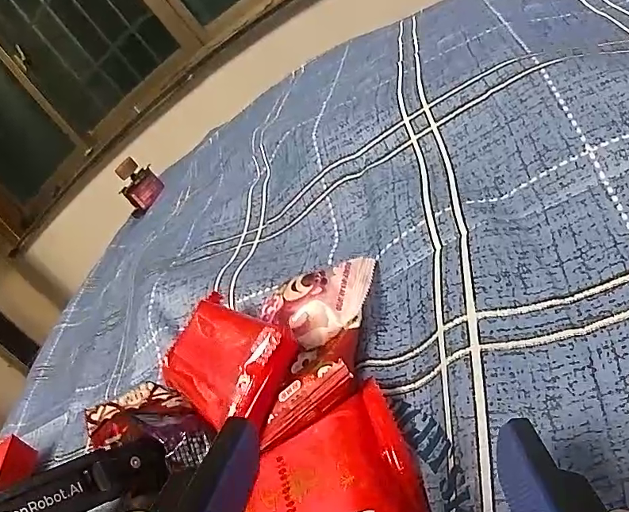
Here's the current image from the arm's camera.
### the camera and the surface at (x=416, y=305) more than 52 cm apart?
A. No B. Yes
A

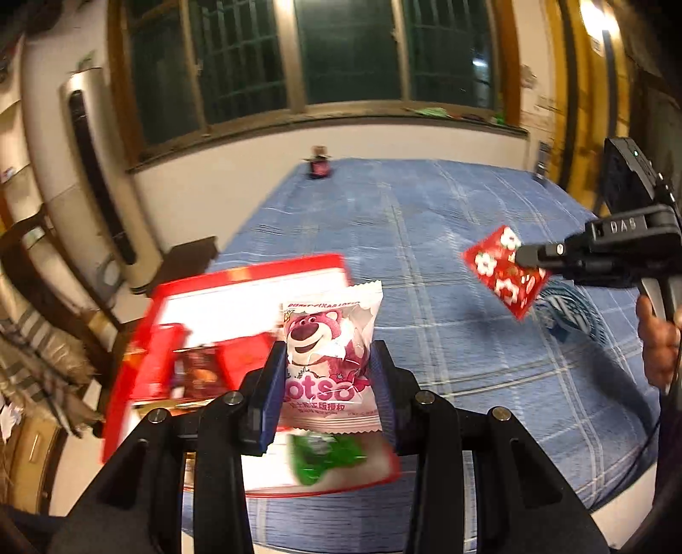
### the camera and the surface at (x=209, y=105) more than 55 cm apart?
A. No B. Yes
B

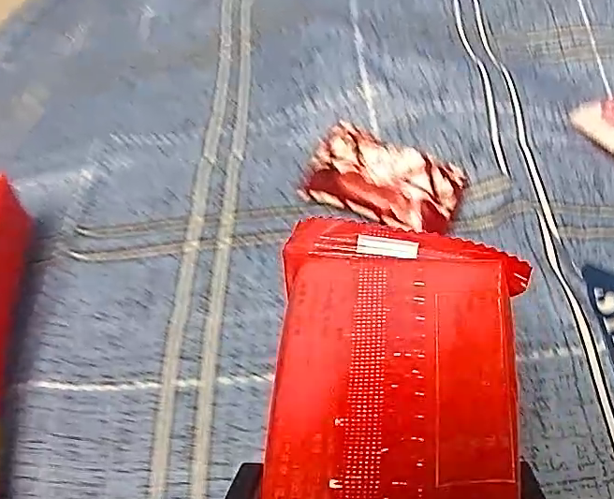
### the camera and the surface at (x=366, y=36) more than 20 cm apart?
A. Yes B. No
A

